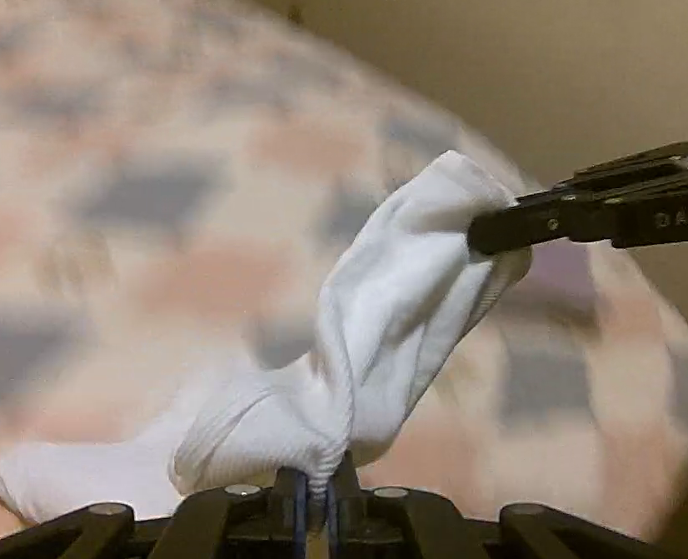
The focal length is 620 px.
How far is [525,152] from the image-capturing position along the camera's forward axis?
1.876m

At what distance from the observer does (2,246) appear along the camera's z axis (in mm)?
501

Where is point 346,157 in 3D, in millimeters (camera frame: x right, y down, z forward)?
(3, -164, 826)

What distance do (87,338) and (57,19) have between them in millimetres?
749

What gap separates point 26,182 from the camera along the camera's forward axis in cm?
58.0

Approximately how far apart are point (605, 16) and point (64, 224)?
161.0cm

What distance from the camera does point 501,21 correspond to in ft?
5.784

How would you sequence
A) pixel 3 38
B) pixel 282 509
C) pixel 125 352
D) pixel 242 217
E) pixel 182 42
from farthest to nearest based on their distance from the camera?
pixel 182 42 > pixel 3 38 > pixel 242 217 > pixel 125 352 > pixel 282 509

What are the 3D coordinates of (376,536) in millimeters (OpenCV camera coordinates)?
(6, 44, 99)

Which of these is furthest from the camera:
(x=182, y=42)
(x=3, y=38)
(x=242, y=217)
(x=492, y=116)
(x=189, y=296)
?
(x=492, y=116)

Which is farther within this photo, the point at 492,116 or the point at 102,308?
the point at 492,116

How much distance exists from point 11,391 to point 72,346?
0.221 ft

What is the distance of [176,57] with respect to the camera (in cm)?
93.3

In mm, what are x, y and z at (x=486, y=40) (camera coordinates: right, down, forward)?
(450, -754, 1818)

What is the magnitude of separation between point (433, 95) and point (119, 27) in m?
1.246

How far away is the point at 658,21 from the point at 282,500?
1.812 metres

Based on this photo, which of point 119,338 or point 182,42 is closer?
point 119,338

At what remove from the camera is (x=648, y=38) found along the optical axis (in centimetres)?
151.9

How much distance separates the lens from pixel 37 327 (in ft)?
1.469

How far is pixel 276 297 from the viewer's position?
58.1cm

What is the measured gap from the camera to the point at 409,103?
1068 mm

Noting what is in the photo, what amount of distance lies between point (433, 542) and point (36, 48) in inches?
38.32

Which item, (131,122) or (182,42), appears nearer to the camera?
(131,122)
